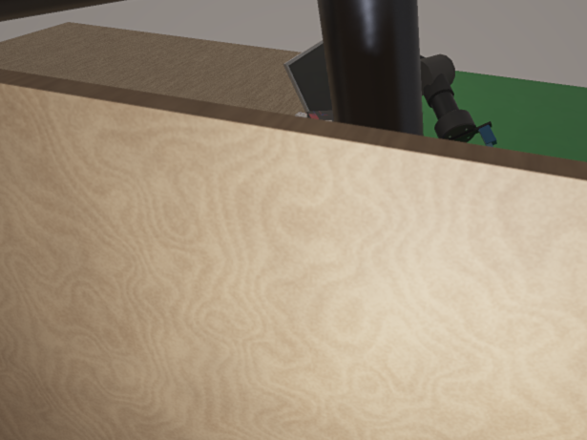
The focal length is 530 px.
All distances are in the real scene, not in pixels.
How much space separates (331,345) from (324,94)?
4.206ft

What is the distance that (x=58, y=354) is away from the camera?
42.2cm

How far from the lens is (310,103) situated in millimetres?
1439

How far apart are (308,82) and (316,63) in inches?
3.86

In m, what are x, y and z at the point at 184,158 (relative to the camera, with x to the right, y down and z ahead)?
(-0.057, -0.032, 0.282)

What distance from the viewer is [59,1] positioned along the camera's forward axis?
1.324 ft

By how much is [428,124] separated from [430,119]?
4.1 cm

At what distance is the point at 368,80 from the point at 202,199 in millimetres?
187

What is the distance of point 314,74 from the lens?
4.902 ft

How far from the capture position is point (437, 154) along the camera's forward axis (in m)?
0.235

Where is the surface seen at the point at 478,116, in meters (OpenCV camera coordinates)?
(0.569, -0.317, 1.603)

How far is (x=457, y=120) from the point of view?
1018mm

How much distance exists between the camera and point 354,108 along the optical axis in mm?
428

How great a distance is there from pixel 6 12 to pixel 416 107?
0.324m

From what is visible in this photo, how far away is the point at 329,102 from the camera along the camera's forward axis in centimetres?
153.5

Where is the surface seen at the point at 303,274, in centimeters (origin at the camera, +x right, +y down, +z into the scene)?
(0.6, 3.0, 29.5)

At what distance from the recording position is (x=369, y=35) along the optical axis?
1.284 ft
